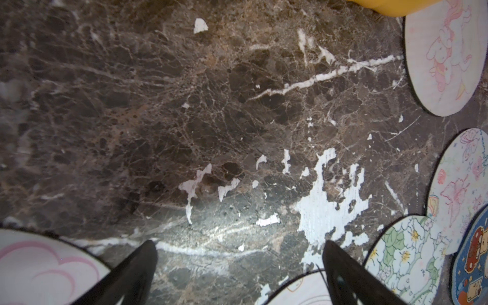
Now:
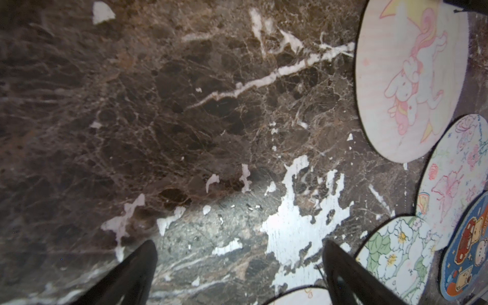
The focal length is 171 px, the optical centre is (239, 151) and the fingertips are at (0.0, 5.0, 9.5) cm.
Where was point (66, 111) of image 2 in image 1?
[168, 93]
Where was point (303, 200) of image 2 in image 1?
[330, 187]
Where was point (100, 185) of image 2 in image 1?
[182, 153]
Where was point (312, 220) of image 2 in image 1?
[337, 207]
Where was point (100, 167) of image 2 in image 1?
[184, 138]
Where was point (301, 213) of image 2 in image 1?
[328, 199]
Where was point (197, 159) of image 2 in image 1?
[252, 141]
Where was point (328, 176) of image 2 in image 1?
[351, 169]
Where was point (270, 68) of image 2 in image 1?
[310, 74]
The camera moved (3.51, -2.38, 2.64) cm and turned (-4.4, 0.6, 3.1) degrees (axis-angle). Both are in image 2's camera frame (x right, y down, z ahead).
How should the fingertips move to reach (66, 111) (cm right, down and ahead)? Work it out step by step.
Same point in image 1: (168, 93)
Lens distortion: small
Corrected for the turn = (168, 93) rotated by (4.4, -0.6, -3.1) degrees = (160, 82)
Shift in x = 160 - 66 = 94 px
Pixels from centre = 160 - 239 = -79 px
Depth = (focal length * move right - pixels from centre * move ahead) / shift = (171 * 3.51 - (-79) * 2.64) / 94 = (600.21 - (-208.56)) / 94 = 808.77 / 94 = 8.6 cm
Right of the camera = (x - centre x) * depth / focal length = (66 - 239) * 8.6 / 171 = -8.7 cm
Down from the camera = (y - centre y) * depth / focal length = (111 - 151) * 8.6 / 171 = -2.0 cm
From the fingertips = (right, down, depth) - fingertips = (-8.7, -2.0, 8.6) - (0.0, 5.0, 9.5) = (-8.7, -7.0, -0.9) cm
Between the fingers? no
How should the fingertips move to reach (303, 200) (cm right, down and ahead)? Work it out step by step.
Same point in image 1: (330, 187)
Lens distortion: small
Corrected for the turn = (330, 187) rotated by (4.4, -0.6, -3.1) degrees = (328, 169)
Shift in y = 169 - 200 = -31 px
Pixels from centre = 169 - 151 = 18 px
Depth = (focal length * move down - pixels from centre * move ahead) / shift = (171 * (-2.38) - 18 * 2.64) / (-31) = (-406.98 - 47.52) / (-31) = -454.5 / (-31) = 14.7 cm
Right of the camera ≈ 5.5 cm
Down from the camera ≈ 3.9 cm
From the fingertips = (right, down, depth) - fingertips = (5.5, 3.9, 14.7) - (0.0, 5.0, 9.5) = (5.5, -1.1, 5.2) cm
Between the fingers? no
